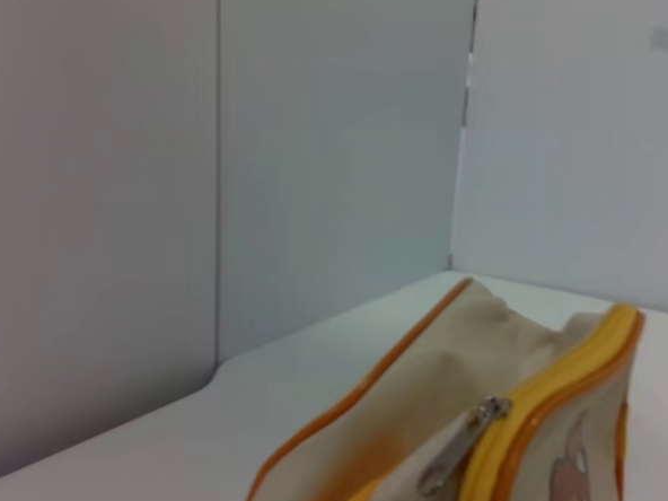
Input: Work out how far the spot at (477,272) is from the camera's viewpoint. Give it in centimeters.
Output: 82.4 cm
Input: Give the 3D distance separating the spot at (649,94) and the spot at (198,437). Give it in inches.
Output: 22.1 in
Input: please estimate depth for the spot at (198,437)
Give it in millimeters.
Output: 410 mm
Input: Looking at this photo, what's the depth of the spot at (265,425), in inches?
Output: 16.8 in
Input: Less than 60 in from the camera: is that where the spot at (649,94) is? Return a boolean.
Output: True
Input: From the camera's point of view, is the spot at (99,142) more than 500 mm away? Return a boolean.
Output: False
